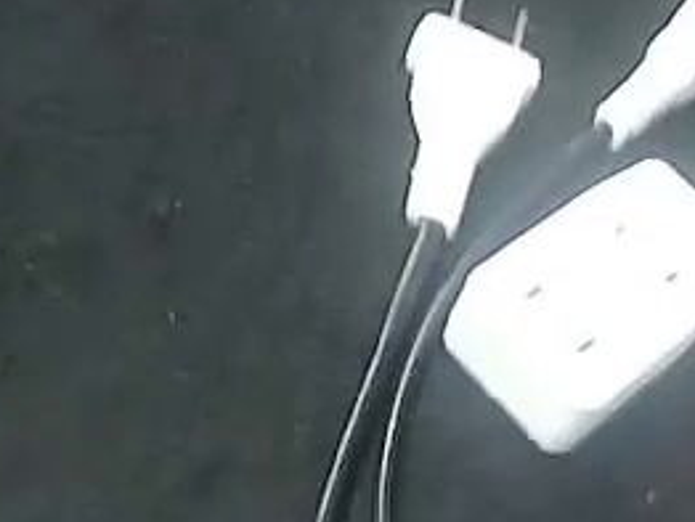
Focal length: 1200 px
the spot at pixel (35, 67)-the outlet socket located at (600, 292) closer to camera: outlet socket located at (600, 292)
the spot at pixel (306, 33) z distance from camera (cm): 23.3
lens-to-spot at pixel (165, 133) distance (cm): 21.7
